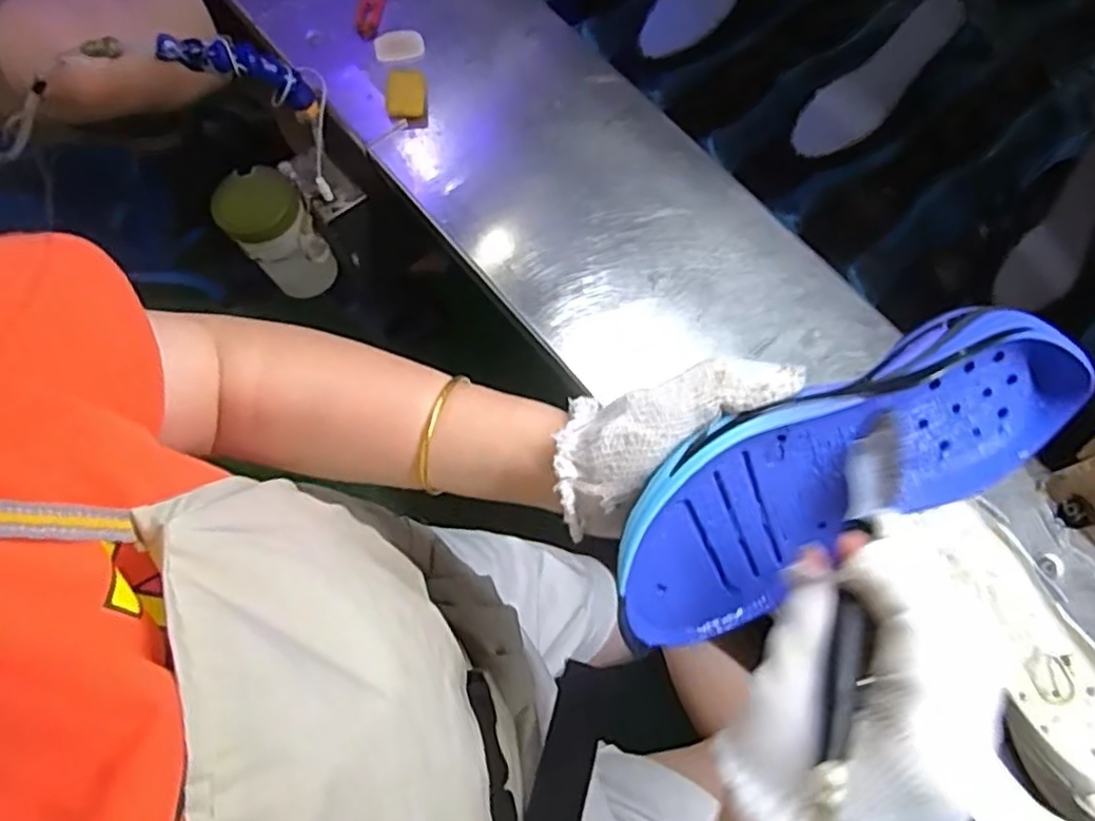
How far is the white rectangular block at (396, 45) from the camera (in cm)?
69.0
